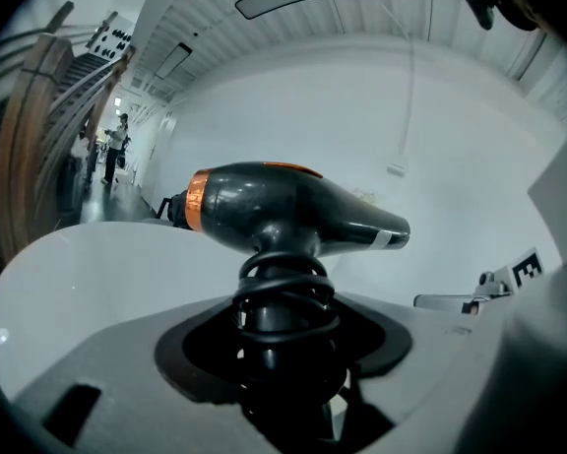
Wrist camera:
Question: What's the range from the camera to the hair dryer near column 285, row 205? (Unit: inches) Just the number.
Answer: 4.1

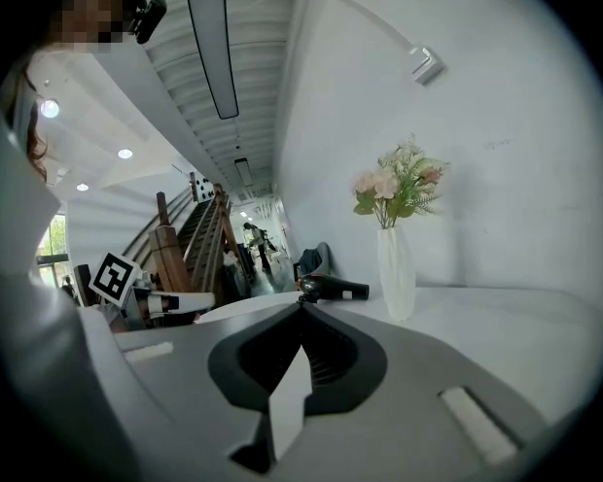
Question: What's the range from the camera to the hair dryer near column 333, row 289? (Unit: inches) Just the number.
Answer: 17.0

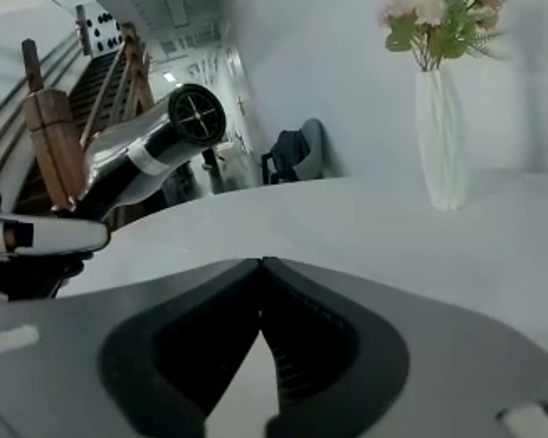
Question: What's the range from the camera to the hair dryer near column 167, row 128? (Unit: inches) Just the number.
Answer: 5.9

